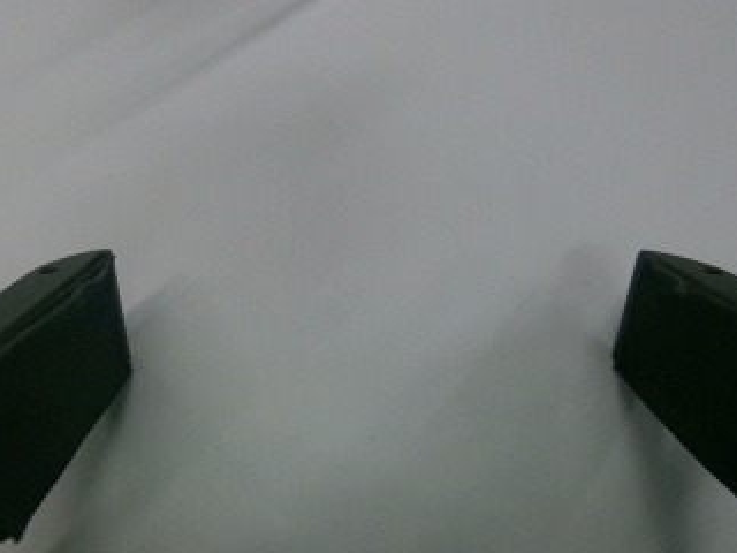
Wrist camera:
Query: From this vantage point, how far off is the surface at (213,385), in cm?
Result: Somewhere near 9.4 centimetres.
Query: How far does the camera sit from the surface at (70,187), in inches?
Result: The camera is 4.3 inches from the surface at (70,187).
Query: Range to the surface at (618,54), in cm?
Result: The camera is 13.4 centimetres from the surface at (618,54).
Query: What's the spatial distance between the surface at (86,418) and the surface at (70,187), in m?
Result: Best guess: 0.061 metres.
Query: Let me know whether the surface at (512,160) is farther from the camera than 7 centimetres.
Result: Yes
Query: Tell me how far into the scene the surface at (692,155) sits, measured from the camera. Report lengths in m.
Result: 0.122 metres or so.
